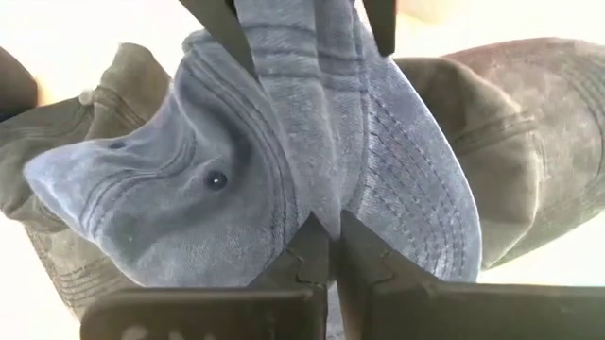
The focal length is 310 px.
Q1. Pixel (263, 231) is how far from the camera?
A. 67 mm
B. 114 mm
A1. B. 114 mm

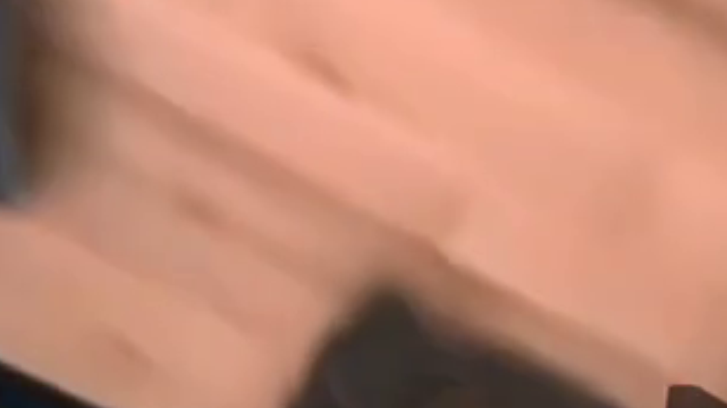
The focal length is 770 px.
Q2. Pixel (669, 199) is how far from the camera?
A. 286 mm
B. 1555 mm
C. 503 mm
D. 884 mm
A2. A. 286 mm

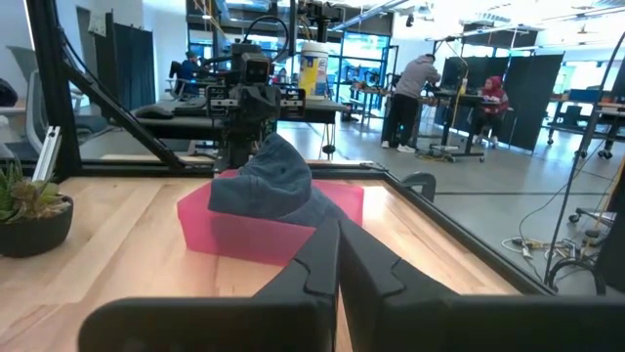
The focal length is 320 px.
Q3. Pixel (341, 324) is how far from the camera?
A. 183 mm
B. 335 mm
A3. B. 335 mm

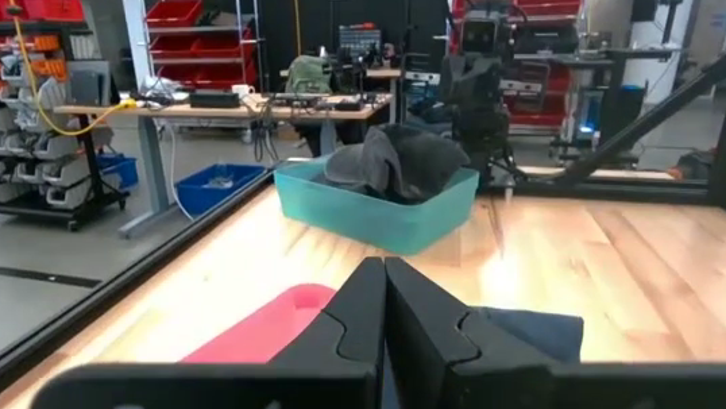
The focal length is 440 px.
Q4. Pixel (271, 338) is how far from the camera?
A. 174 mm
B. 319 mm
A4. B. 319 mm

